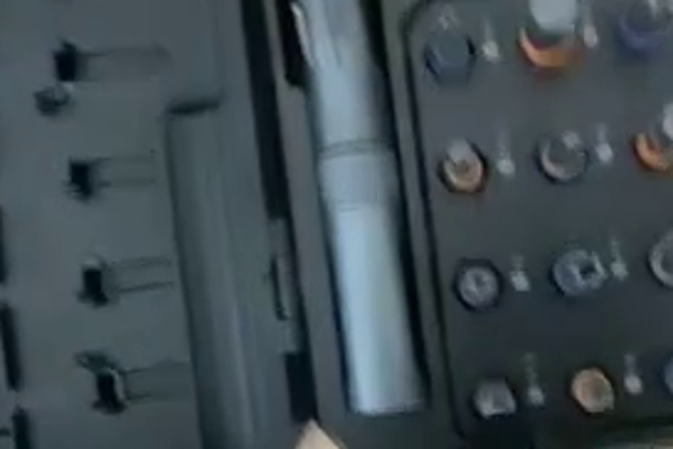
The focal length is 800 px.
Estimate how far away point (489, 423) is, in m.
0.125
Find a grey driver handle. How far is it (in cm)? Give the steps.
Position in the image: (358, 272)
Endpoints: (320, 148), (388, 139)
Size in the image = sqrt((388 - 320)^2 + (148 - 139)^2) = 69 px
Physical size: about 1.1 cm
Distance from the camera = focal length * physical size / size in the image = 800 * 1.1 / 69 = 12.8 cm
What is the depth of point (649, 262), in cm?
12.1
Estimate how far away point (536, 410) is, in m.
0.124
